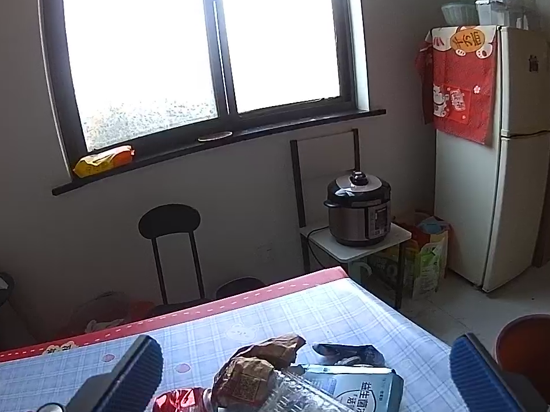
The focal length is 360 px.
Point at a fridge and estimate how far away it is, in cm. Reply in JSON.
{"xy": [494, 156], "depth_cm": 149.2}
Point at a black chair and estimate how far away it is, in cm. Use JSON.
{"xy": [170, 221], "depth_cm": 127.6}
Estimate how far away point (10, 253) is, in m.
1.12
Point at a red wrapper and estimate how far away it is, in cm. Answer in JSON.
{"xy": [170, 408], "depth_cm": 48.3}
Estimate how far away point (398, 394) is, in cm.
43.5
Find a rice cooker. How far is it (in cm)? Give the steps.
Location: (358, 210)
Endpoints: (357, 169), (358, 246)
Span in the image = sqrt((358 - 357)^2 + (246 - 169)^2) = 77 px
Physical span: about 32.9 cm
Depth = focal length * physical span / span in the image = 360 * 32.9 / 77 = 153.8 cm
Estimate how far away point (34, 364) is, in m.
0.61
